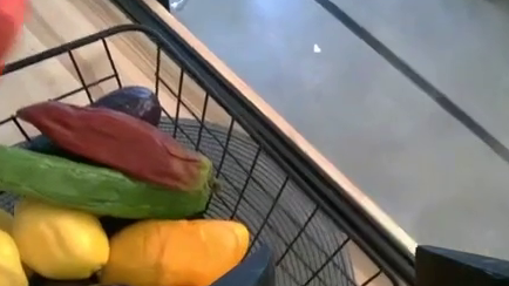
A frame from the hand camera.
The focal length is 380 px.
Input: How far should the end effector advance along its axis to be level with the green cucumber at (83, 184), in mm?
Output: approx. 143 millimeters
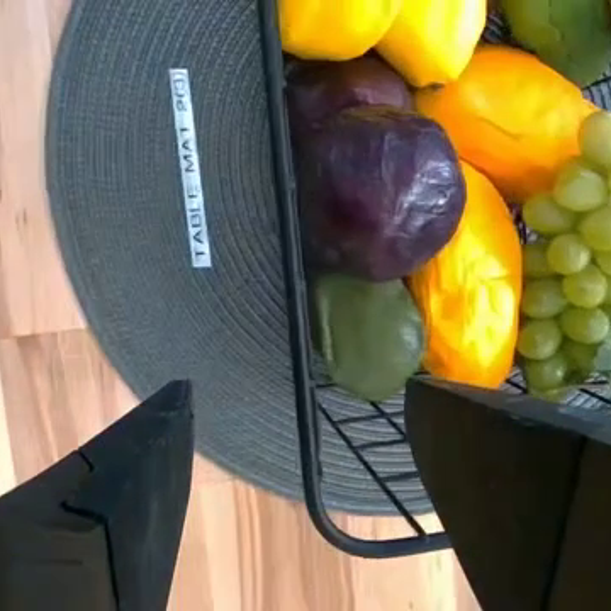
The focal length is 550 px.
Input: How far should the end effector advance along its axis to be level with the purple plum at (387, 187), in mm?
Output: approx. 98 millimeters
